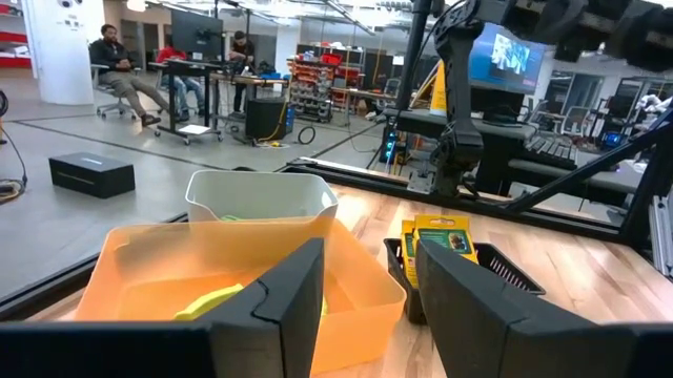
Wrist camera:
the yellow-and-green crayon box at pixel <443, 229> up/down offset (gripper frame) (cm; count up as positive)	-12.8
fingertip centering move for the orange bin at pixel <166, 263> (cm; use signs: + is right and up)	[-20.4, -14.8]
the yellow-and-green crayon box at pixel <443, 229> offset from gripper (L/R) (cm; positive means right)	11.5
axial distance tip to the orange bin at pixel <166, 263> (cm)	23.1
